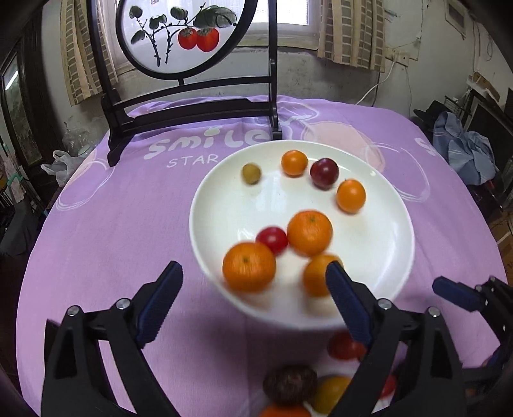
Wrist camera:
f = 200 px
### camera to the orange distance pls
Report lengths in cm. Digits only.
20.4

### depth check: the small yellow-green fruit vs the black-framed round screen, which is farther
black-framed round screen

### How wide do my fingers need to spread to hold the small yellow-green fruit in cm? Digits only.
2.6

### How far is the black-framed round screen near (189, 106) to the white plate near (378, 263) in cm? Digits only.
40.8

